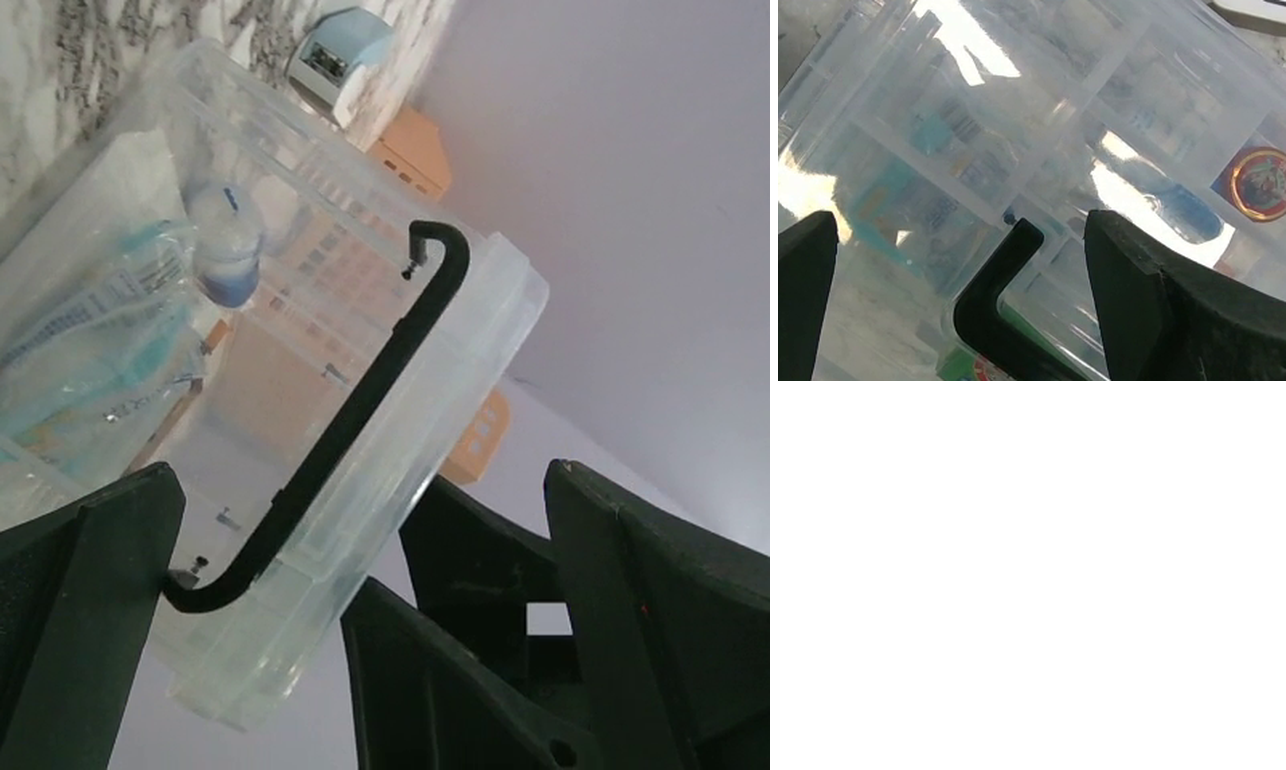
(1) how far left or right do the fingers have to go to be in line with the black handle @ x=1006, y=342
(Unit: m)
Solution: Right 0.013 m.
